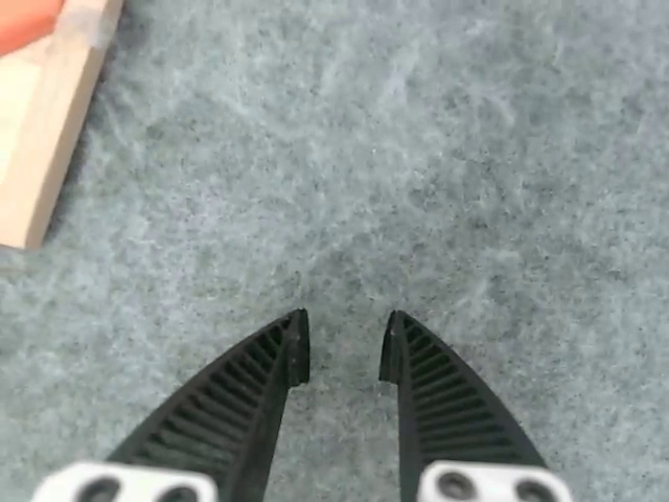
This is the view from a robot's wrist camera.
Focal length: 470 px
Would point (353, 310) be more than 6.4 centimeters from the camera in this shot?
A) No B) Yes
B
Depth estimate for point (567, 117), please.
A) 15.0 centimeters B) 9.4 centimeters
A
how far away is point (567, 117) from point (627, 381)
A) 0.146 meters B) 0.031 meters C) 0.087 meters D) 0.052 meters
C
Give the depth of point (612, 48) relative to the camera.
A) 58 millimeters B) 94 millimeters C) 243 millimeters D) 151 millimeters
D
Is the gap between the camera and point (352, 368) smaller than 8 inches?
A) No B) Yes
B
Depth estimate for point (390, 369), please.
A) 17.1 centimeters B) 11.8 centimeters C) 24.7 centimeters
B
